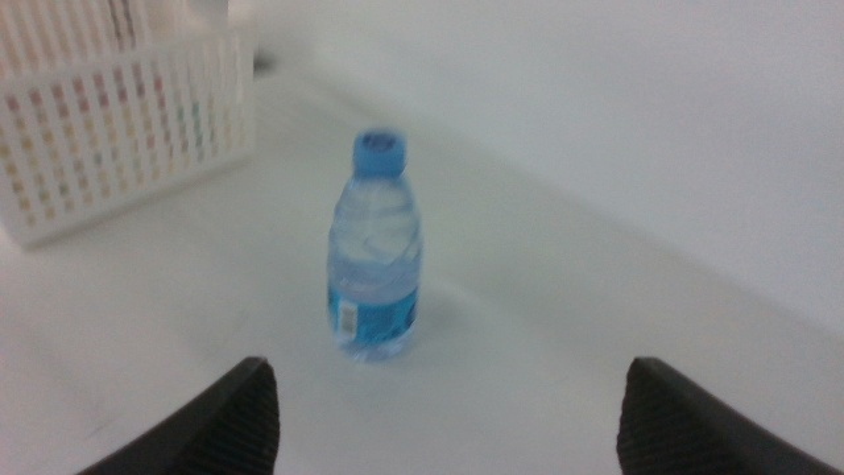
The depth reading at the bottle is 36.7cm.
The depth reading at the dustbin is 49.4cm.
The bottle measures 6.2cm across.
